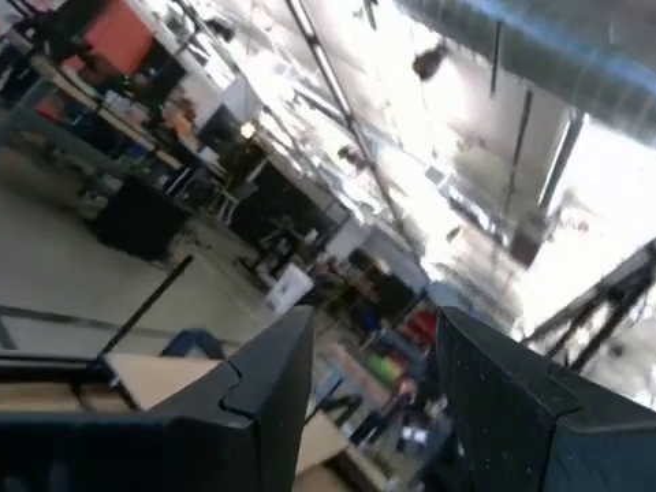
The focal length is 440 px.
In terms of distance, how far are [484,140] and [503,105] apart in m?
0.53

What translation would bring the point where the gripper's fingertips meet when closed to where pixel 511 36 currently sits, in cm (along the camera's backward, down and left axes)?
(-193.4, -100.3, -85.0)

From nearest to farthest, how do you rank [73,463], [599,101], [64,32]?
[73,463] → [599,101] → [64,32]

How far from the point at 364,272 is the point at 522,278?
1.67 m

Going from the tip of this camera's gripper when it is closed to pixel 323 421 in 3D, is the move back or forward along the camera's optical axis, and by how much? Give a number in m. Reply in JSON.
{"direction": "forward", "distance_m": 0.644}

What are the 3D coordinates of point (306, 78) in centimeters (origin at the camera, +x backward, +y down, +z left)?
(-473.7, -178.6, 22.1)

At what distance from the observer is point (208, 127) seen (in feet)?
14.98

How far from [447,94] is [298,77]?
1.94m

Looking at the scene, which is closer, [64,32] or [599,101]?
[599,101]

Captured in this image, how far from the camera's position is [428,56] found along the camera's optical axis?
3.07 m

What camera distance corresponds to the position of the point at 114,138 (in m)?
3.73

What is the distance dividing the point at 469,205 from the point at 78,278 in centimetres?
348.8

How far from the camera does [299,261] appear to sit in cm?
503.8

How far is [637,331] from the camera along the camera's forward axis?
11.871 feet

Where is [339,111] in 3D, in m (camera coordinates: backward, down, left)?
(-4.735, -1.437, -0.129)

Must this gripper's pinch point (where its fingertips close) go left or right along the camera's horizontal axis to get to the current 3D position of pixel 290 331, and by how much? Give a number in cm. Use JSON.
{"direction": "left", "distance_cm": 2.1}

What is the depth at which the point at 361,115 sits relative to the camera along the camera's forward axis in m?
4.72

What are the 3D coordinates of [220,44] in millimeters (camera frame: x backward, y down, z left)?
(-4422, -2002, 1061)

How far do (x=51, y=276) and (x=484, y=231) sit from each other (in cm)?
380.8

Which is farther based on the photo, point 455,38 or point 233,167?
point 233,167

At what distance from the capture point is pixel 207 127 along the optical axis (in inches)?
179.44

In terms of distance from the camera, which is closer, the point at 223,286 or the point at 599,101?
the point at 599,101

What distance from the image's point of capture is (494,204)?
4326 mm

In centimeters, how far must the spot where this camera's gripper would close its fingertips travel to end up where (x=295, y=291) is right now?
486.4

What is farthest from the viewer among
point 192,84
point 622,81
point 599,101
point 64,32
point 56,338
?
point 192,84

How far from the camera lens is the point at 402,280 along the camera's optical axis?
4.93 m

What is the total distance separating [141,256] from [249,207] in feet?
4.65
